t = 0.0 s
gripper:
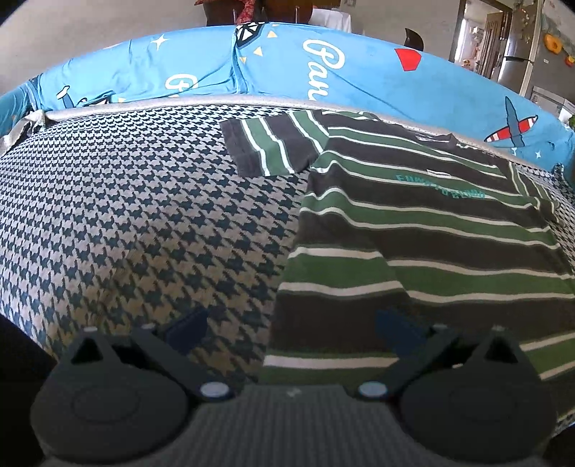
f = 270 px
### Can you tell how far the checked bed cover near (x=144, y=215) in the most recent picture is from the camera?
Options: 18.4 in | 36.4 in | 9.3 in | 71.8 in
9.3 in

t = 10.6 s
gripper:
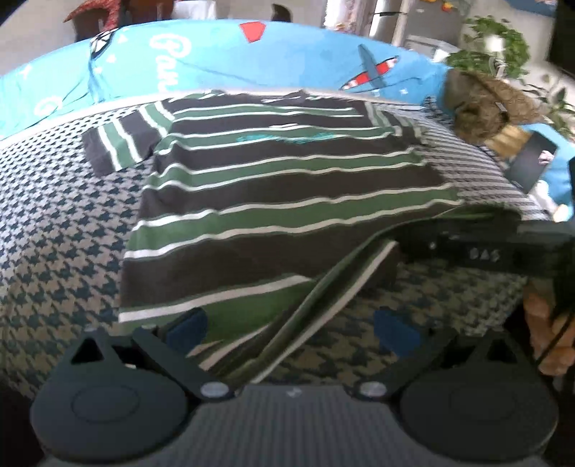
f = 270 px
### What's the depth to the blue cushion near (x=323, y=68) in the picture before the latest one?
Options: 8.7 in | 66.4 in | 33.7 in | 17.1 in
17.1 in

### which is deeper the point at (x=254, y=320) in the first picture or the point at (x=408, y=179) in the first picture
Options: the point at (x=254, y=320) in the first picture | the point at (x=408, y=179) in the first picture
the point at (x=408, y=179) in the first picture

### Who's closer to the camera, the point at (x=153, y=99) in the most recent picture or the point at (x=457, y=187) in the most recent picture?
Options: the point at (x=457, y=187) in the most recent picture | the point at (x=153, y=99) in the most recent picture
the point at (x=457, y=187) in the most recent picture

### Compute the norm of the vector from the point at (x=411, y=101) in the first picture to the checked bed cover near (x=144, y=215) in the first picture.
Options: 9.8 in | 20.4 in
20.4 in

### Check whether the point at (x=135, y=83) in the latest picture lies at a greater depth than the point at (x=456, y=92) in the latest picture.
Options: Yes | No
No

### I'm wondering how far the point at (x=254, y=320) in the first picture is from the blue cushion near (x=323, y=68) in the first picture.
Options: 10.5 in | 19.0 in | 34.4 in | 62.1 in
19.0 in

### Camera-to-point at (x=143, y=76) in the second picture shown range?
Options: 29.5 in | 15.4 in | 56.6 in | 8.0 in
15.4 in

